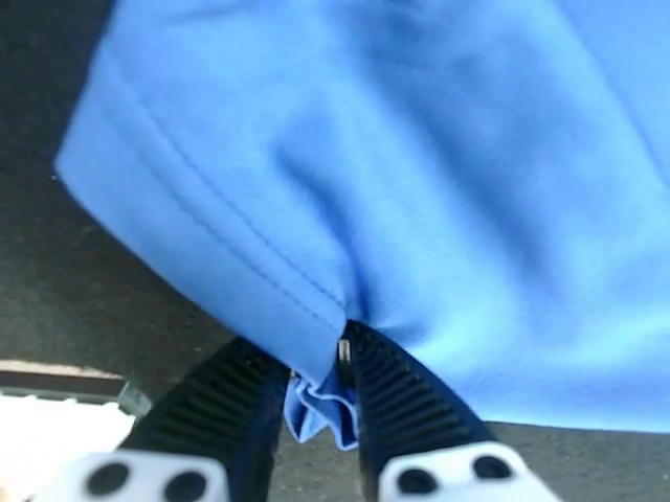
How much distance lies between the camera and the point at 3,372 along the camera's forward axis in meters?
0.16

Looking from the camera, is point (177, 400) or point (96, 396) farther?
point (96, 396)

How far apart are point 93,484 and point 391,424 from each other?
0.163ft

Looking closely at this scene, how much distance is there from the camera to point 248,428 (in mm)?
87

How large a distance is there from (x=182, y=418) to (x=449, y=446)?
4.8 centimetres

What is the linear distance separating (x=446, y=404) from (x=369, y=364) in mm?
20

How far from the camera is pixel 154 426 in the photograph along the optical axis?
85mm

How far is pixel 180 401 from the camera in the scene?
9.1 cm

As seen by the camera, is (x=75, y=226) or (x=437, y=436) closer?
(x=437, y=436)

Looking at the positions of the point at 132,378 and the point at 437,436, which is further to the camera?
the point at 132,378

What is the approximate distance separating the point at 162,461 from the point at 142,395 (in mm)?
94

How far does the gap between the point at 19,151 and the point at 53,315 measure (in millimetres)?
56

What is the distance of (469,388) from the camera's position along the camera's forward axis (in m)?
0.15

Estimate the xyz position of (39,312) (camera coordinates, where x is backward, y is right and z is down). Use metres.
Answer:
(-0.142, -0.092, 0.018)

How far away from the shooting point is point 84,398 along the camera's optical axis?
15.3 cm

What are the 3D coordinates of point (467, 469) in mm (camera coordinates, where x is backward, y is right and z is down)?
(-75, 19, 34)

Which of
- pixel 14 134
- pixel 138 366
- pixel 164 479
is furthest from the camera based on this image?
pixel 138 366

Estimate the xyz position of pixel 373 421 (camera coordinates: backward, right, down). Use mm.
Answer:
(-89, 5, 32)

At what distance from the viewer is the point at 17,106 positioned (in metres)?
0.10

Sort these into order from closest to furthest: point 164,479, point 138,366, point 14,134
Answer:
1. point 164,479
2. point 14,134
3. point 138,366

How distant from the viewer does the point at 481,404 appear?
149 millimetres

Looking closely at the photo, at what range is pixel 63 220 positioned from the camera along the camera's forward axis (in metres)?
0.12
